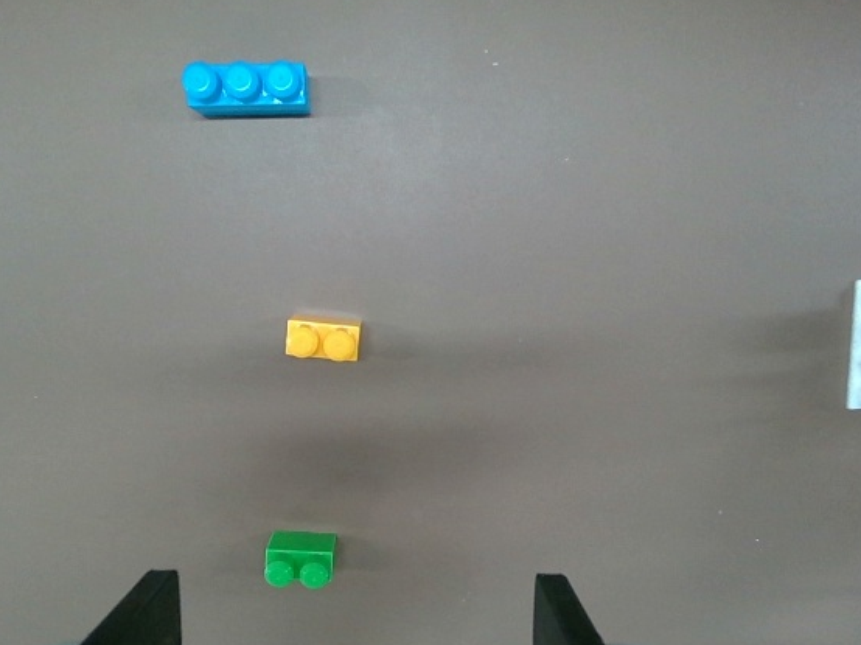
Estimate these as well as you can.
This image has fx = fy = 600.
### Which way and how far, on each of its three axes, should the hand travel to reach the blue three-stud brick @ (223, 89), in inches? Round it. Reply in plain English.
In gripper coordinates, the offset from the fingertips to the blue three-stud brick @ (223, 89) is 5 inches to the left, 10 inches up and 13 inches forward.

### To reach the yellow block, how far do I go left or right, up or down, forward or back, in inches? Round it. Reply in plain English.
The displacement from the fingertips to the yellow block in the end-effector frame is 3 inches to the left, 2 inches up and 14 inches forward.

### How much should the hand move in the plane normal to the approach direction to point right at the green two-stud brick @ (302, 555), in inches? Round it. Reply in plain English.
In the gripper's own frame, pointing the fingers straight at the green two-stud brick @ (302, 555) calls for a shift of 3 inches to the left and 6 inches down.

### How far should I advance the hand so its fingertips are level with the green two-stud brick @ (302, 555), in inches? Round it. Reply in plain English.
Projected onto the approach axis, the distance from the fingertips to the green two-stud brick @ (302, 555) comes to 15 inches.

